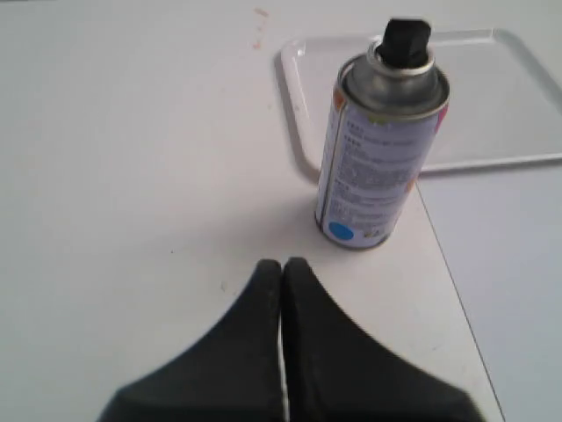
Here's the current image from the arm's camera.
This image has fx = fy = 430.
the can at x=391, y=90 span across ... 5.5 cm
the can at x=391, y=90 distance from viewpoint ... 20.8 cm
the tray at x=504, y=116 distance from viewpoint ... 39.9 cm
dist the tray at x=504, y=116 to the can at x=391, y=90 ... 24.4 cm
